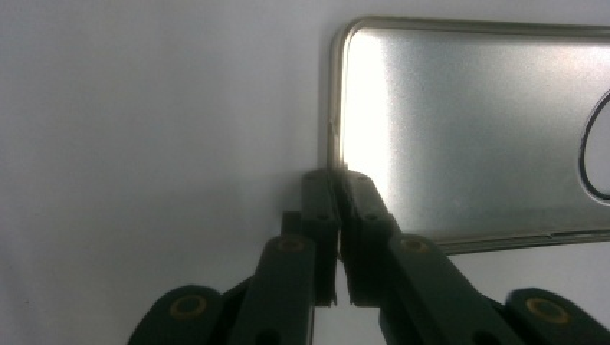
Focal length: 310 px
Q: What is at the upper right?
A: A shiny silver, flat, rimmed rectangular object
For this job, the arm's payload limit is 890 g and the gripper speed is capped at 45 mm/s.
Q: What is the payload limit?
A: The payload limit is 890 g.
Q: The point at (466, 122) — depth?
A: 0.104 metres
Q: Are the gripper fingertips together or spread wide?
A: Close together
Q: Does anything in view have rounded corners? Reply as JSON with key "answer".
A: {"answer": "yes"}
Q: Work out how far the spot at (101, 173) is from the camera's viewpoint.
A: 0.096 metres
